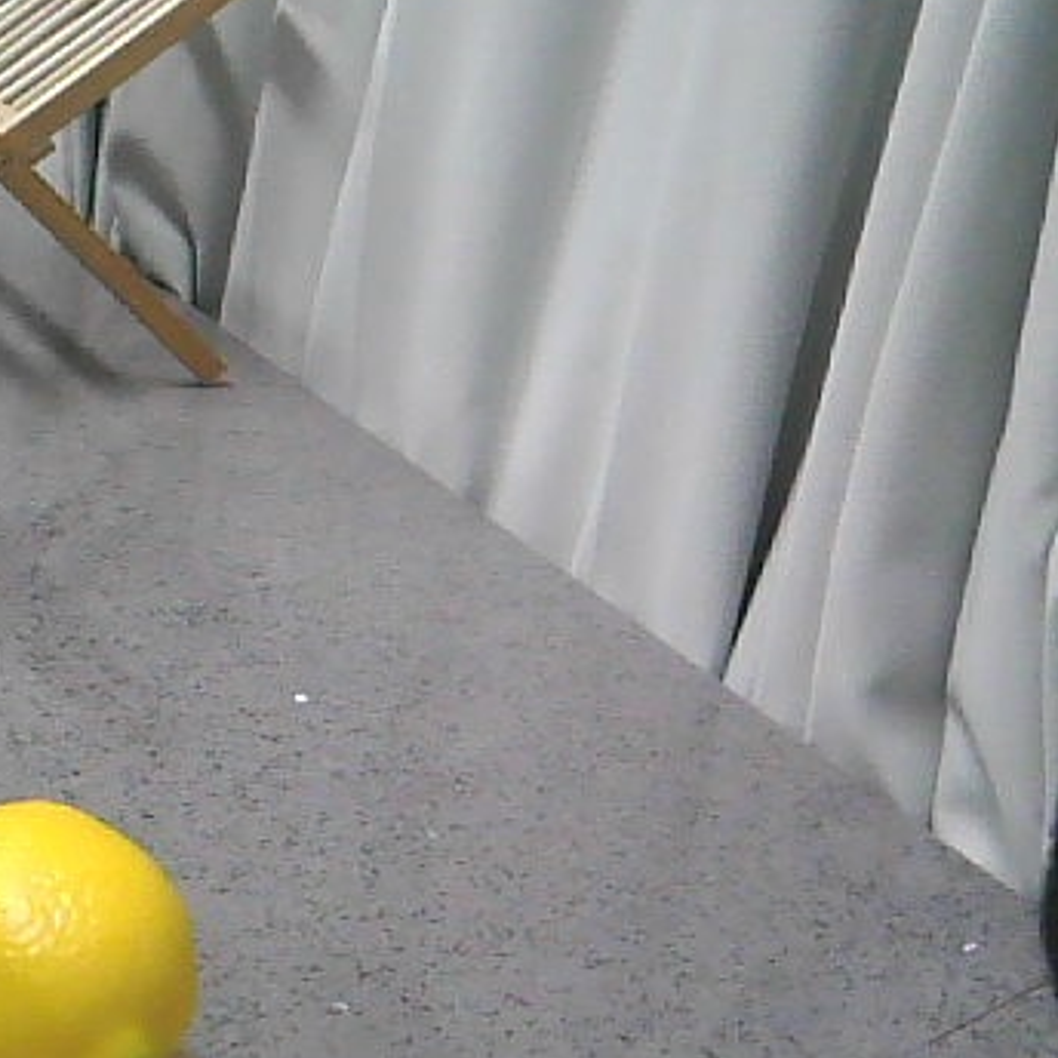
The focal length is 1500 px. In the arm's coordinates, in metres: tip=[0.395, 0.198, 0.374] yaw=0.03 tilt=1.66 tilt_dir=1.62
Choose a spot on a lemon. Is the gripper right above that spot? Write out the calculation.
Lemon: pixel (81, 973)
Going straight down, the gripper lands: below the picture
Offset right in the picture ~ -0.067 m
Offset up in the picture ~ 0.188 m
Picture right, in the arm's axes = (cos(yaw), sin(yaw)) = (cos(0.03), sin(0.03)) = (1.000, 0.030)
Picture up, in the arm's axes = (-sin(yaw), cos(yaw)) = (-0.030, 1.000)
Move = offset right * picture right + offset up * picture up = -0.067 * (1.000, 0.030) + 0.188 * (-0.030, 1.000) = (-0.073, 0.186) m
Goal = tip + move = (0.395, 0.198) + (-0.073, 0.186) = (0.322, 0.384) m
Length of the move = sqrt((-0.073)**2 + 0.186**2) = 0.200 m
Lined up (within 0.02 m)? 0.200 >= 0.02, so no
